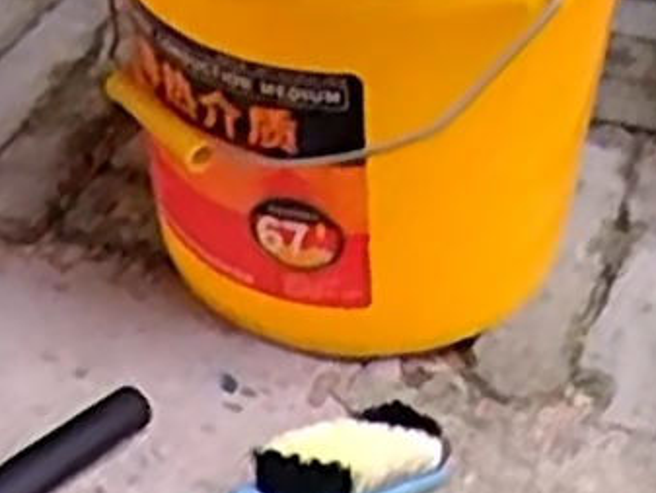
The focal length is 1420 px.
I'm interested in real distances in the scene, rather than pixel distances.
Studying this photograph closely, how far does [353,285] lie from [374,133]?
0.10 meters

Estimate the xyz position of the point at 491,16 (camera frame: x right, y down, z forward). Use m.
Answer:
(0.068, -0.095, 0.587)

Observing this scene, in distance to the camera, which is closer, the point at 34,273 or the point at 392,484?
the point at 392,484

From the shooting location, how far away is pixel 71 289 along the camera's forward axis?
0.77 meters

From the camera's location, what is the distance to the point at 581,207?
2.755 ft

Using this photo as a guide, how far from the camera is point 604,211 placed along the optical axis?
0.83 metres

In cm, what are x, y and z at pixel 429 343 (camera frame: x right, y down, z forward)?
(5.1, 4.9, 73.4)

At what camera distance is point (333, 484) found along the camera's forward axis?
627 mm

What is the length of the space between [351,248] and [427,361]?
0.285 ft

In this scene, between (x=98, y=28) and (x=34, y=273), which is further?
(x=98, y=28)

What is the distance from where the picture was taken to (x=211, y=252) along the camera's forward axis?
28.34 inches

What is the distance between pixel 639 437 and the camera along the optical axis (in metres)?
0.70

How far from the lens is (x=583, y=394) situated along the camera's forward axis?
28.17 inches

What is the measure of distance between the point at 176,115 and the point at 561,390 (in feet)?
0.77

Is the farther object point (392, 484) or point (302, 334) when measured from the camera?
point (302, 334)

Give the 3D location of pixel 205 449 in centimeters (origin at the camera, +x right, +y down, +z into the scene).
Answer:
(-5.8, 9.5, 67.5)

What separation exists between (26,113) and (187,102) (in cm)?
25.5

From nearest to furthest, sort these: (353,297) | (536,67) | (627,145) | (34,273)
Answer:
(536,67) → (353,297) → (34,273) → (627,145)

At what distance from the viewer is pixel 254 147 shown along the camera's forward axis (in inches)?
25.56

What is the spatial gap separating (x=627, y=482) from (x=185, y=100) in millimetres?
270

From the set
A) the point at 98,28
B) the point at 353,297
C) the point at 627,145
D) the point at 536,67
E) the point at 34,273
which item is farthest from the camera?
the point at 98,28

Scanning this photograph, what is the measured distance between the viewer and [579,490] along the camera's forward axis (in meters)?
0.67

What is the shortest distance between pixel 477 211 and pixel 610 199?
176 millimetres
